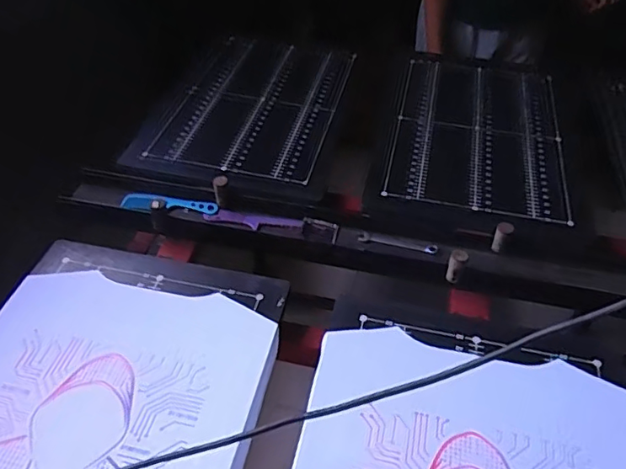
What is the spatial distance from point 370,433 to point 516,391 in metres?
0.206

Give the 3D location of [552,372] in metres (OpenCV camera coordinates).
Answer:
(0.324, 0.187, 0.747)

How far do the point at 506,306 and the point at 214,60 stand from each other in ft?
3.102

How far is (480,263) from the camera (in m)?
0.855

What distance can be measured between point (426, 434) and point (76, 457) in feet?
1.403

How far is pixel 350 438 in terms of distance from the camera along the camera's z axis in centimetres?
67.5

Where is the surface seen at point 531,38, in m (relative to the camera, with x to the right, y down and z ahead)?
(0.686, -0.618, 1.728)

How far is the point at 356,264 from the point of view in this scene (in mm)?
883

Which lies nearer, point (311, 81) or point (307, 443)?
point (307, 443)

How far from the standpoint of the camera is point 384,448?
2.197 feet

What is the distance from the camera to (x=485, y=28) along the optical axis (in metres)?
1.669

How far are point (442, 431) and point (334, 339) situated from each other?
193 millimetres

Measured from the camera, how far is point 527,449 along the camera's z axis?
674 millimetres

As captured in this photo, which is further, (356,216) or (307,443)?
(356,216)

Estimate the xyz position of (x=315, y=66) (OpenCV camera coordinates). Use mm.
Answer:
(6, -413, 1342)

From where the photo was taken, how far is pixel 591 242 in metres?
0.989

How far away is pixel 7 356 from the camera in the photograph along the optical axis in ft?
2.502

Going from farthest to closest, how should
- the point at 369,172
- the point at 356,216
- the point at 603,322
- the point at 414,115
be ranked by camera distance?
1. the point at 414,115
2. the point at 369,172
3. the point at 356,216
4. the point at 603,322

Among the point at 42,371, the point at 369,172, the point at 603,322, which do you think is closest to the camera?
the point at 42,371

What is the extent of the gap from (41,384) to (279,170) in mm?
548

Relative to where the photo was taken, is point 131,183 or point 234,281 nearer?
point 234,281

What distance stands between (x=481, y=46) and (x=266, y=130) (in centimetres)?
79.7

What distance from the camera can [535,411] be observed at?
27.92 inches
